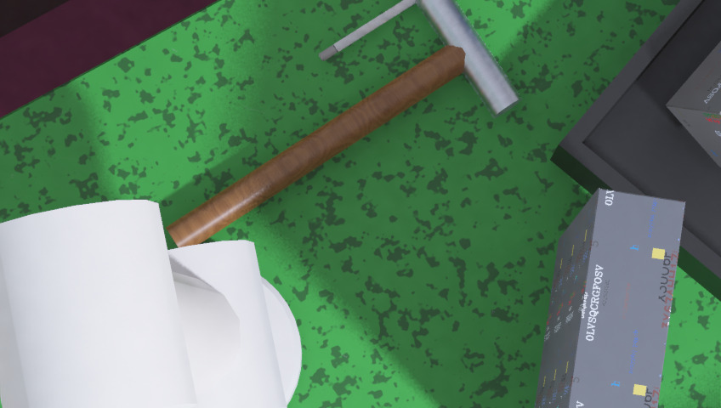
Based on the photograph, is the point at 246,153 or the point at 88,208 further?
the point at 246,153

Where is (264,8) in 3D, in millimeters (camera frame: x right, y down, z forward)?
(-75, -153, 1718)

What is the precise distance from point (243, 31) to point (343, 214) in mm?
164

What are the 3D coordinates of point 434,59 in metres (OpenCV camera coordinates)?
(0.057, -0.111, 1.689)

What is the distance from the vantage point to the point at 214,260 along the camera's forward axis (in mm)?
1478

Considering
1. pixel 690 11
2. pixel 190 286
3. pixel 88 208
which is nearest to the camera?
pixel 88 208

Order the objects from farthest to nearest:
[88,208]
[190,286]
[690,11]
[690,11]
[190,286]
[88,208]

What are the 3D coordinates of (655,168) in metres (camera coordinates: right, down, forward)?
(0.229, -0.027, 1.698)

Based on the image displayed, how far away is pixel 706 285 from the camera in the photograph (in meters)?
1.674

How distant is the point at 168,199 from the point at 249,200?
0.224ft

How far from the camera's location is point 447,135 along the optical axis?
1.705m

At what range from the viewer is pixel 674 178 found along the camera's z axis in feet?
5.569

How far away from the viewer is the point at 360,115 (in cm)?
168.1

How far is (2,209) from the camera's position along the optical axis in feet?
5.566

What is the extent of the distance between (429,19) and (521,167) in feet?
0.445

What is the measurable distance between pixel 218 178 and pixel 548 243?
0.261 m

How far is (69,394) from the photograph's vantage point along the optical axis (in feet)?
3.902

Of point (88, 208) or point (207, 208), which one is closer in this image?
point (88, 208)

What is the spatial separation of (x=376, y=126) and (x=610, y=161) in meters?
0.184

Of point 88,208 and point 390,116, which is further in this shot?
point 390,116

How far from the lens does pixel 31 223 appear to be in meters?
1.202

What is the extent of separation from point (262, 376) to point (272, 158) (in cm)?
25.4

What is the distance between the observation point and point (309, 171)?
1.686 m
